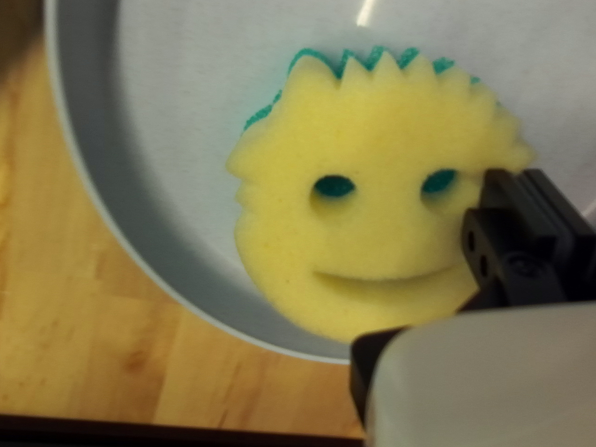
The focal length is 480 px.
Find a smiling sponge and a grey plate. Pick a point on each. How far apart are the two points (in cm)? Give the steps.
Smiling sponge: at (376, 143), depth ≈ 14.4 cm
Grey plate: at (183, 89), depth ≈ 16.8 cm
Gap in the image plane ≈ 6.8 cm
Depth gap = 16.8 - 14.4 = 2.4 cm
Straight-line distance = √(gap in the image plane² + depth gap²) = √(6.8² + 2.4²) = 7.2 cm
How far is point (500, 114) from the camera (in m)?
0.146
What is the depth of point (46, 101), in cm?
16.5
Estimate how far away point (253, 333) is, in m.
0.197
